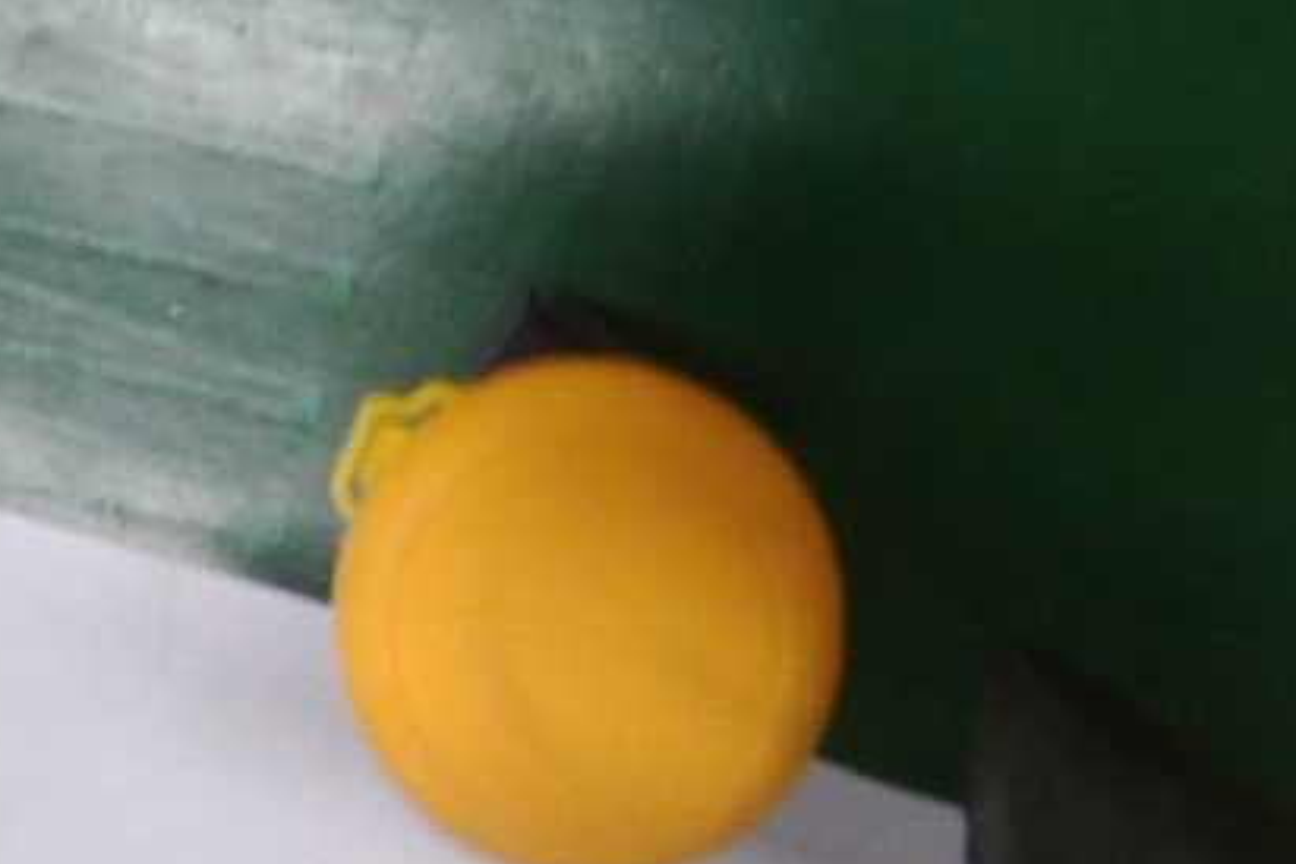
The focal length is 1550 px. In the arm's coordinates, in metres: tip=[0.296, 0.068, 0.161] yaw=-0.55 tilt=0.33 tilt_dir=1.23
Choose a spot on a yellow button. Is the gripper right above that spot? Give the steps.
Yellow button: at (591, 603)
Where the gripper would land: (502, 692)
Gap right in the image ~ 0.008 m
Gap up in the image ~ 0.008 m
Image right, in the arm's axes = (cos(yaw), sin(yaw)) = (cos(-0.55), sin(-0.55)) = (0.853, -0.523)
Image up, in the arm's axes = (-sin(yaw), cos(yaw)) = (0.523, 0.853)
Move = gap right * image right + gap up * image up = 0.008 * (0.853, -0.523) + 0.008 * (0.523, 0.853) = (0.011, 0.003) m
Goal = tip + move = (0.296, 0.068) + (0.011, 0.003) = (0.307, 0.071) m
Distance to move = sqrt(0.011**2 + 0.003**2) = 0.011 m
Lined up (within 0.02 m)? 0.011 < 0.02, so yes
